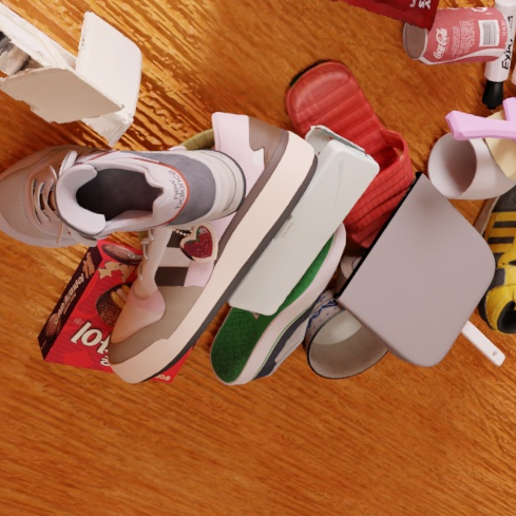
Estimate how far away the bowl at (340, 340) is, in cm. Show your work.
Opposite edges: (316, 304), (377, 362)
Real size across the view: about 9.9 cm
Size in the image = sqrt((377 - 316)^2 + (362 - 304)^2) = 84 px
Focal length: about 970 px
Distance = focal length * real size / size in the image = 970 * 9.9 / 84 = 114.3 cm
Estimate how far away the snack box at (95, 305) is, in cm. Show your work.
Opposite edges: (107, 240), (72, 366)
Real size across the view: about 13.7 cm
Size in the image = sqrt((107 - 72)^2 + (366 - 240)^2) = 131 px
Distance = focal length * real size / size in the image = 970 * 13.7 / 131 = 101.4 cm
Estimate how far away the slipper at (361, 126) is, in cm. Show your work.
Opposite edges: (314, 62), (388, 219)
Real size across the view: about 18.0 cm
Size in the image = sqrt((388 - 314)^2 + (219 - 62)^2) = 174 px
Distance = focal length * real size / size in the image = 970 * 18.0 / 174 = 100.3 cm
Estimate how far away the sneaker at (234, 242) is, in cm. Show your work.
Opposite edges: (268, 123), (130, 382)
Real size across the view: about 27.3 cm
Size in the image = sqrt((268 - 130)^2 + (382 - 123)^2) = 293 px
Distance = focal length * real size / size in the image = 970 * 27.3 / 293 = 90.4 cm
